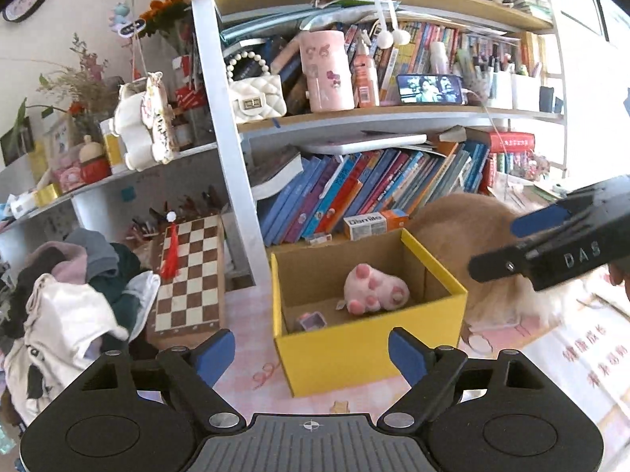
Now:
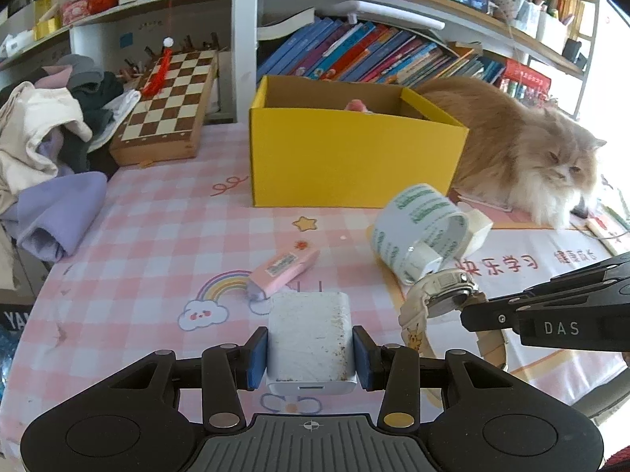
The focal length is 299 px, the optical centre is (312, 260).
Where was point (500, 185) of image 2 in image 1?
[506, 302]
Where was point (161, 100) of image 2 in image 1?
[181, 284]
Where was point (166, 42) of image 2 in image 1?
[169, 217]
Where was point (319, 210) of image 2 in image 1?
[349, 391]
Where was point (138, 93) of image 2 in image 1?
[158, 277]
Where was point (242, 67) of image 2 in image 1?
[247, 234]
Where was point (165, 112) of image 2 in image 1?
[189, 299]
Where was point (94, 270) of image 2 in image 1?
hidden
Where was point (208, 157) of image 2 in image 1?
[238, 338]
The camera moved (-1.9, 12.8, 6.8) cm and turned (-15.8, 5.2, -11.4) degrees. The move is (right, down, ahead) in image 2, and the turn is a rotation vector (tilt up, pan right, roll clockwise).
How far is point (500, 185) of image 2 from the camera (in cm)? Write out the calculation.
Same point in image 1: (506, 302)
Lens distortion: too large to triangulate
Depth ≈ 39.4 cm
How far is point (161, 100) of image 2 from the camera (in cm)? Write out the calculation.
Same point in image 1: (181, 284)
Lens distortion: too large to triangulate
Depth ≈ 41.1 cm
